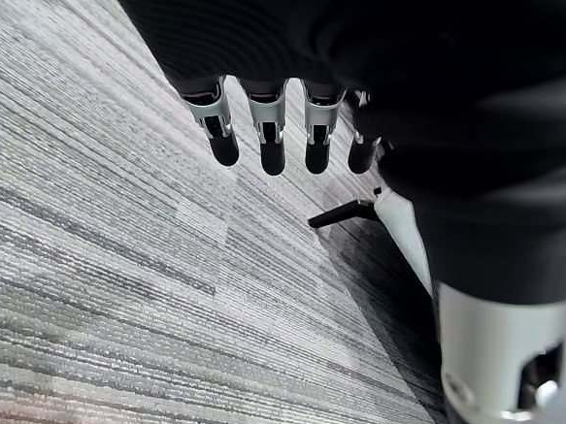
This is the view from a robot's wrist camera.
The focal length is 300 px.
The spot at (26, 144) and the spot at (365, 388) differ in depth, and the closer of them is the spot at (26, 144).
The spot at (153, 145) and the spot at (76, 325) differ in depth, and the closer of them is the spot at (76, 325).
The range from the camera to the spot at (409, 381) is 0.75 m.
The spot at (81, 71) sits 0.43 m from the camera.
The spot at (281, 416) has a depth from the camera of 0.39 m.
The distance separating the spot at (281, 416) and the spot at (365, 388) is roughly 0.26 m.
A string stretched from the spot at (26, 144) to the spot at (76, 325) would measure 0.19 m.
